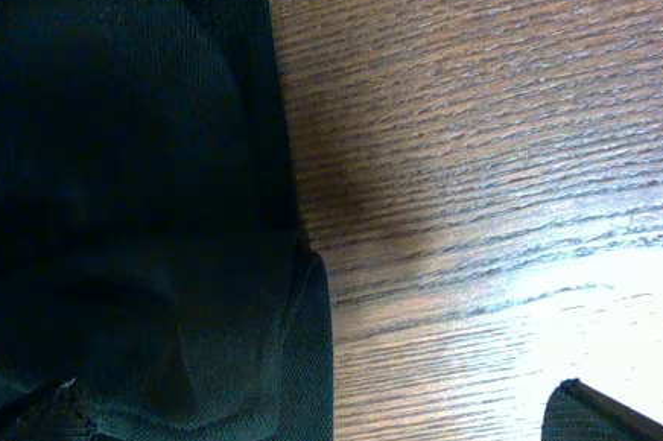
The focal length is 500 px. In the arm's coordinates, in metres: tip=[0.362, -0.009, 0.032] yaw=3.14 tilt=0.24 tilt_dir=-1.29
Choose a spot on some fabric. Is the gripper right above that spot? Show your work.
Fabric: at (69, 244)
Spot straight below the gripper: (323, 344)
Gap right in the picture: about -0.069 m
Gap up in the picture: about 0.022 m
Picture right, in the arm's axes = (cos(yaw), sin(yaw)) = (cos(3.14), sin(3.14)) = (-1.000, 0.002)
Picture up, in the arm's axes = (-sin(yaw), cos(yaw)) = (-0.002, -1.000)
Move = gap right * picture right + gap up * picture up = -0.069 * (-1.000, 0.002) + 0.022 * (-0.002, -1.000) = (0.069, -0.022) m
Goal = tip + move = (0.362, -0.009) + (0.069, -0.022) = (0.431, -0.031) m
Distance to move = sqrt(0.069^2 + (-0.022)^2) = 0.072 m
Lined up (within 0.02 m)? 0.072 >= 0.02, so no
